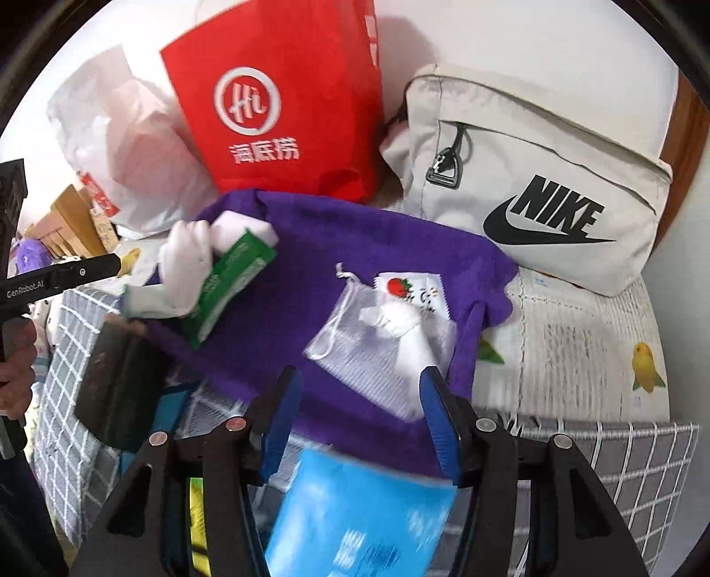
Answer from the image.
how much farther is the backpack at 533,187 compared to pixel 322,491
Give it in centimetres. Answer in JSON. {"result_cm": 7.3}
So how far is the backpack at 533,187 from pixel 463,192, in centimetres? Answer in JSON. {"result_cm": 6.6}
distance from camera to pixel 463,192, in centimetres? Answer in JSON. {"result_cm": 22.1}
